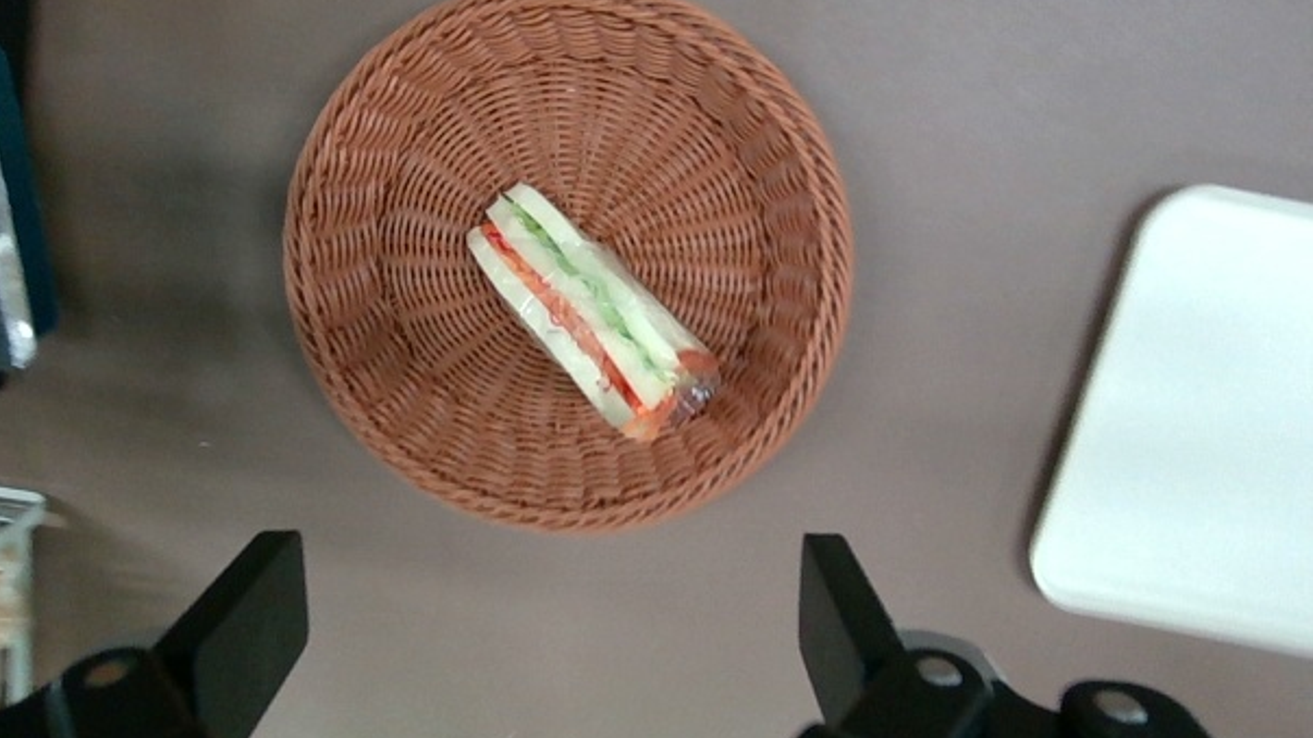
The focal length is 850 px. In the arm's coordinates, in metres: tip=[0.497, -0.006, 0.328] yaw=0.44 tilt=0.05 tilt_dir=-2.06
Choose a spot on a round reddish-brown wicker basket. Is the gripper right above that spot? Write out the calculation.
Round reddish-brown wicker basket: at (388, 123)
Where the gripper would land: (614, 285)
Offset right in the picture ≈ -0.121 m
Offset up in the picture ≈ 0.076 m
Picture right, in the arm's axes = (cos(yaw), sin(yaw)) = (cos(0.44), sin(0.44)) = (0.905, 0.426)
Picture up, in the arm's axes = (-sin(yaw), cos(yaw)) = (-0.426, 0.905)
Move = offset right × picture right + offset up × picture up = -0.121 × (0.905, 0.426) + 0.076 × (-0.426, 0.905) = (-0.142, 0.017) m
Goal = tip + move = (0.497, -0.006) + (-0.142, 0.017) = (0.355, 0.011) m
Length of the move = √((-0.142)² + 0.017²) = 0.143 m
Lined up (within 0.02 m)? 0.143 ≥ 0.02, so no
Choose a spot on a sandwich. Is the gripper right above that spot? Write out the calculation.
Sandwich: at (588, 312)
Where the gripper would land: (614, 285)
Offset right in the picture ≈ -0.012 m
Offset up in the picture ≈ -0.012 m
Picture right, in the arm's axes = (cos(yaw), sin(yaw)) = (cos(0.44), sin(0.44)) = (0.905, 0.426)
Picture up, in the arm's axes = (-sin(yaw), cos(yaw)) = (-0.426, 0.905)
Move = offset right × picture right + offset up × picture up = -0.012 × (0.905, 0.426) + (-0.012) × (-0.426, 0.905) = (-0.006, -0.016) m
Goal = tip + move = (0.497, -0.006) + (-0.006, -0.016) = (0.491, -0.022) m
Length of the move = √((-0.006)² + (-0.016)²) = 0.017 m
Lined up (within 0.02 m)? 0.017 < 0.02, so yes
